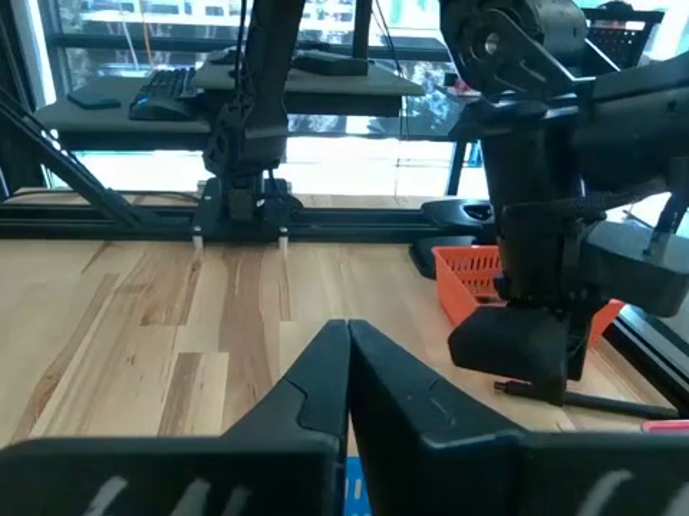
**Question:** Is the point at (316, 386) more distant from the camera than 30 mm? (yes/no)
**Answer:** Yes.

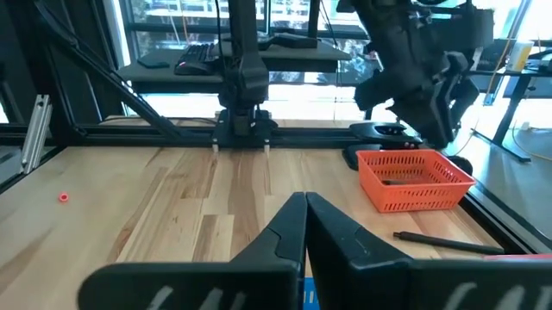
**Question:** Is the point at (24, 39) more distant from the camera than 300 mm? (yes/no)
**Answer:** Yes.

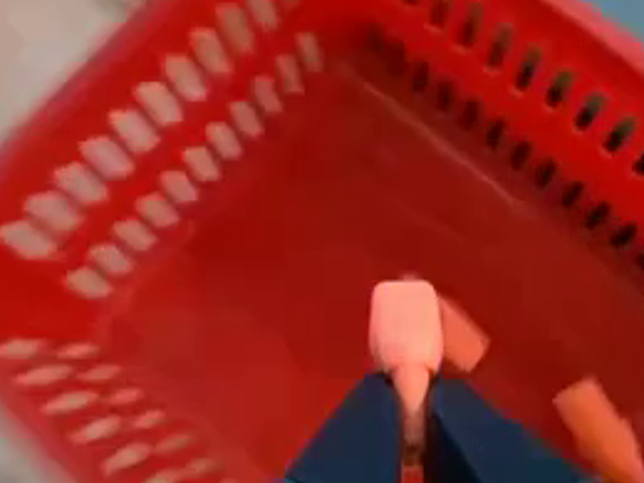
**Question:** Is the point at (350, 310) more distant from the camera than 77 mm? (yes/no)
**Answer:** Yes.

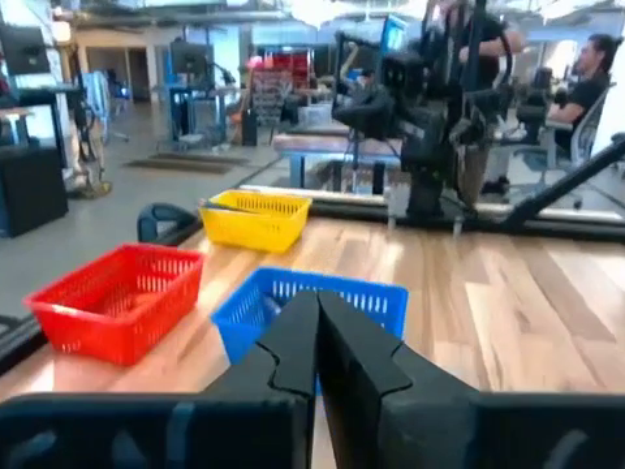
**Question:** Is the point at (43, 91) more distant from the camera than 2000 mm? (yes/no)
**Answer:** Yes.

